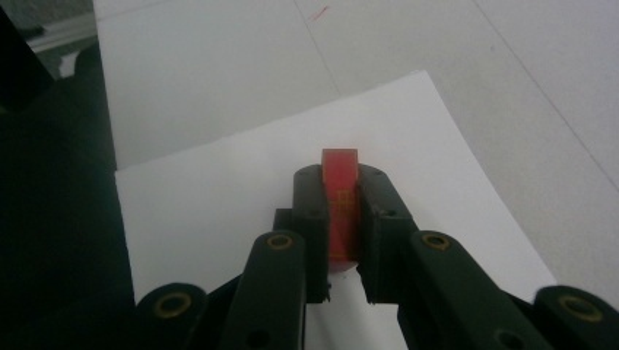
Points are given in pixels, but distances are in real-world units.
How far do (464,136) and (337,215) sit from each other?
0.085 meters

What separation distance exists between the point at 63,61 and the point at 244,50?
3.023 ft

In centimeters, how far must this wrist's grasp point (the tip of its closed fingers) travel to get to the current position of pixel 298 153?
3.5

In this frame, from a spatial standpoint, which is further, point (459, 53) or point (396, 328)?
point (459, 53)

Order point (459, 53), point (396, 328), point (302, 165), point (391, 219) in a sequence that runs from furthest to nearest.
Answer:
point (459, 53) → point (302, 165) → point (396, 328) → point (391, 219)

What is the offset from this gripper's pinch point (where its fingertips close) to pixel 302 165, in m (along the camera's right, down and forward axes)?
(-0.011, -0.010, 0.026)

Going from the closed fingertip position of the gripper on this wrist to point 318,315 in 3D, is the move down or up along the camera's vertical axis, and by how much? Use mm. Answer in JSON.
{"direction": "down", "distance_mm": 45}

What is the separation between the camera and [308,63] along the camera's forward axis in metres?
0.160

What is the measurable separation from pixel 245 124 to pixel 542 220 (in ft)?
0.436

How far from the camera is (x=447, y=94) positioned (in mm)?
151

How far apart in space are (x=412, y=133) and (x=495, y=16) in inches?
3.46

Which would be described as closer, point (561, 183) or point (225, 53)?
point (561, 183)

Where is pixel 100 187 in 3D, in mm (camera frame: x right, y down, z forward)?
(-93, 6, 141)

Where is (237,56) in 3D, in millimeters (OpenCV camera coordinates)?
(-37, -61, 162)

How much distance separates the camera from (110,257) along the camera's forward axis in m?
0.129

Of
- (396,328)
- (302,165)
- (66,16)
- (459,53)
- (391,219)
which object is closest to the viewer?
(391,219)

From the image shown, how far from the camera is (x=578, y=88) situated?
151 millimetres

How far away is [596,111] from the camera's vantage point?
14.6 cm

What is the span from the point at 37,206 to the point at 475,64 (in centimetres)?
21.3

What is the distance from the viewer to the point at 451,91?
15.1 cm

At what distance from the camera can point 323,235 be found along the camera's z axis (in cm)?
7.8

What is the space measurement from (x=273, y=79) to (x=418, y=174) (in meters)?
0.082

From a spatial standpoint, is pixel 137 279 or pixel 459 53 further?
pixel 459 53

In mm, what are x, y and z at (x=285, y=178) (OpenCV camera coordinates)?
(-10, 2, 136)

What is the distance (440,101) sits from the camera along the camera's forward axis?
5.83 inches

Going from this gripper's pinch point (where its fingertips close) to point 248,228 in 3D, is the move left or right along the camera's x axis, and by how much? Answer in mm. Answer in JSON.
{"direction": "left", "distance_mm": 33}

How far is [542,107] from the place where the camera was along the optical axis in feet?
0.483
